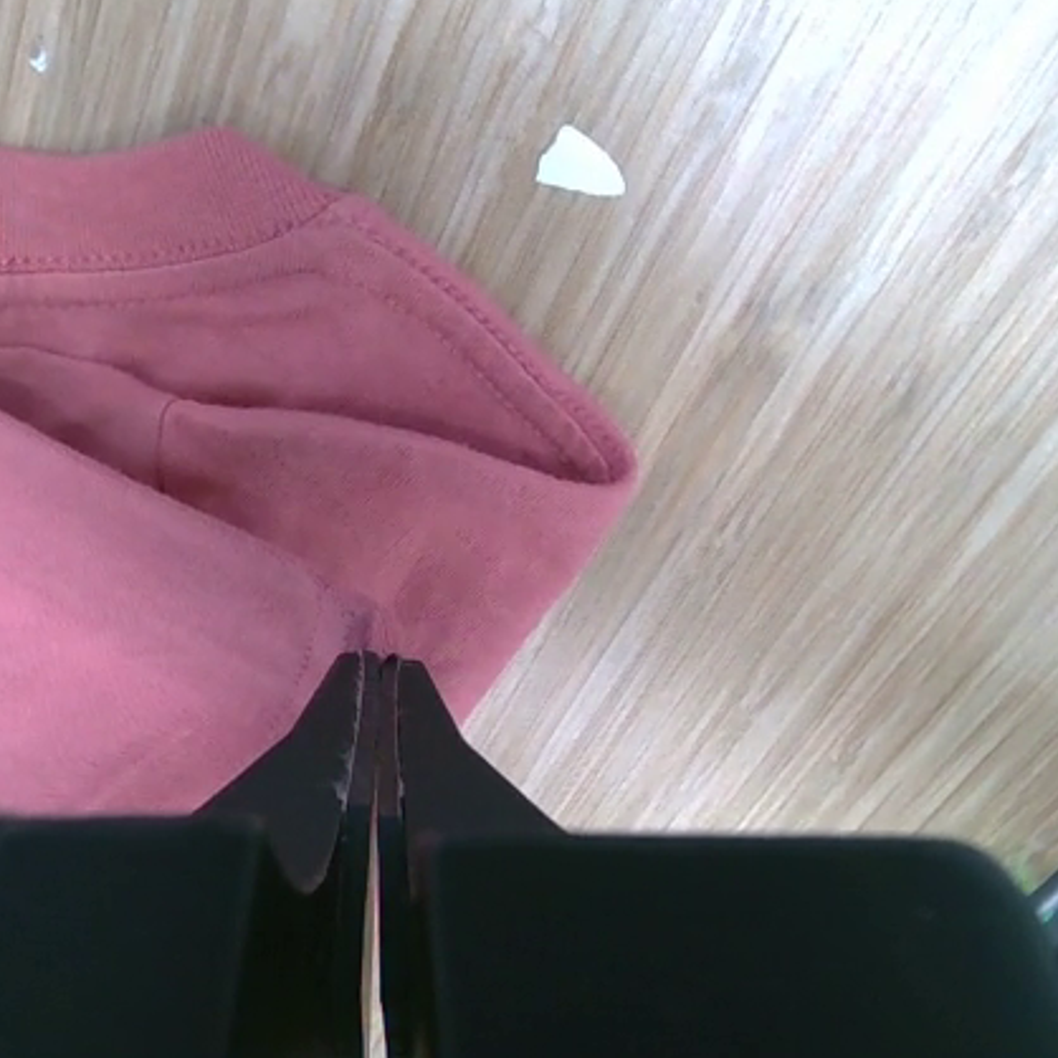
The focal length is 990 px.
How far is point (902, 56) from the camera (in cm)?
14.4
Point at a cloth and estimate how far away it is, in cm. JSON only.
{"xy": [8, 466], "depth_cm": 17.6}
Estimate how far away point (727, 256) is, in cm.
15.9
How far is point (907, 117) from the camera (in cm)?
14.7
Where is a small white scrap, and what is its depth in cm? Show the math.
Location: (578, 163)
Endpoints: (546, 152), (620, 170)
Size in pixels = sqrt((620 - 546)^2 + (170 - 152)^2) = 76 px
Real size ≈ 1.2 cm
Distance = focal length * real size / size in pixels = 990 * 1.2 / 76 = 15.6 cm
